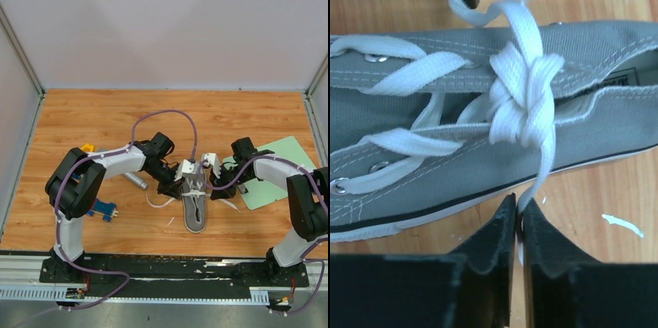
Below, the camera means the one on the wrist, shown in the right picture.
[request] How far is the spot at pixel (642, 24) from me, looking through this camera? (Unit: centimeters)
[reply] approximately 12.5 cm
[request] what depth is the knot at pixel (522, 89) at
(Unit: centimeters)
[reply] approximately 9.6 cm
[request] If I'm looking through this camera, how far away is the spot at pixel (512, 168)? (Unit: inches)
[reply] approximately 5.4 in
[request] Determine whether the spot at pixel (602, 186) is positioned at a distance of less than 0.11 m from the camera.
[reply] no
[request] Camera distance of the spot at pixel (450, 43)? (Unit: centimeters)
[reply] approximately 11.2 cm
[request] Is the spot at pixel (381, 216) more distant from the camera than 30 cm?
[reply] no
